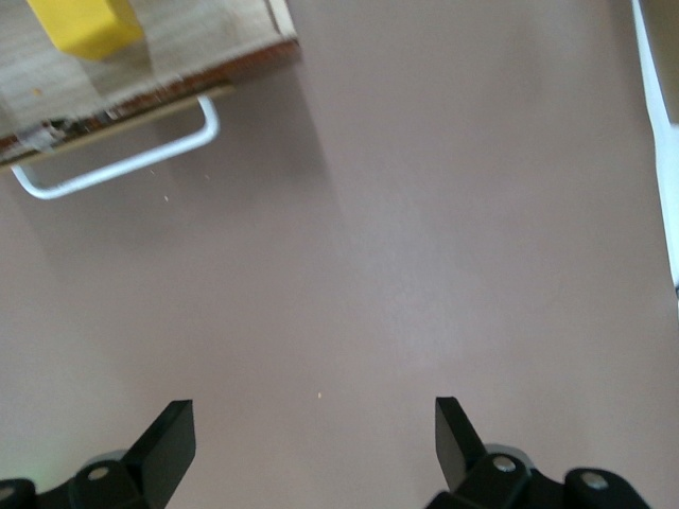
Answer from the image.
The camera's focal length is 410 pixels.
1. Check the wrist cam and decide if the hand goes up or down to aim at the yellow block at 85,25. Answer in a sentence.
Go up.
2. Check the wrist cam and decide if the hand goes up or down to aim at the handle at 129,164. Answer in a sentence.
Go up.
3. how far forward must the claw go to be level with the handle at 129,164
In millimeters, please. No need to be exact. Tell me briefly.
181 mm forward.
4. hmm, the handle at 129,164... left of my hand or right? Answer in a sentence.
The answer is left.
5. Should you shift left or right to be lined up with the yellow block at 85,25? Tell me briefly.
left
